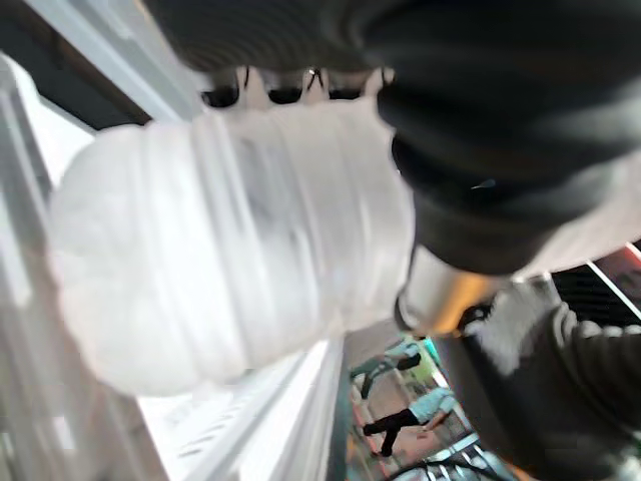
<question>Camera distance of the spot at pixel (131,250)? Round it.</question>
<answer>10 cm</answer>
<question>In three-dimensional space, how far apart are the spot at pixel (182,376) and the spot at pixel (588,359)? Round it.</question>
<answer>17 cm</answer>
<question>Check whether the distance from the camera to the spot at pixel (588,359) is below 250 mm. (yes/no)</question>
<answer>Yes</answer>
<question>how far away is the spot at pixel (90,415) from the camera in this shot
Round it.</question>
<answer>15 cm</answer>
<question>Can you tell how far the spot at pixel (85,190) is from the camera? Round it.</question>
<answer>10 cm</answer>
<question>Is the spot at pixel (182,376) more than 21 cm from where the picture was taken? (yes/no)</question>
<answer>No</answer>
